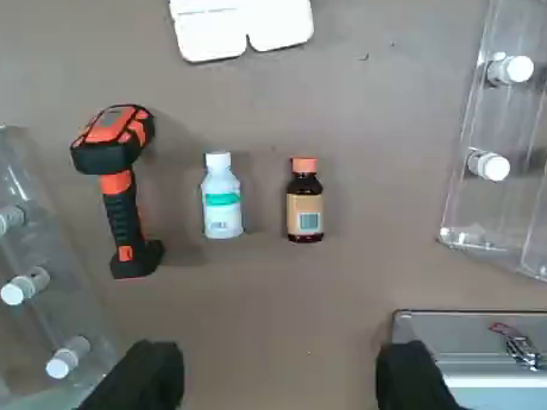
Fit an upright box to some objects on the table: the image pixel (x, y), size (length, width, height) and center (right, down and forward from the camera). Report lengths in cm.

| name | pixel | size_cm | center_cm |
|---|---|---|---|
| orange black power drill | [108, 145] | [18.5, 6.6, 9.5] | [-16.5, -1.7, 53.5] |
| brown glass bottle | [305, 205] | [9.6, 4.2, 4.2] | [3.7, -0.7, 54.9] |

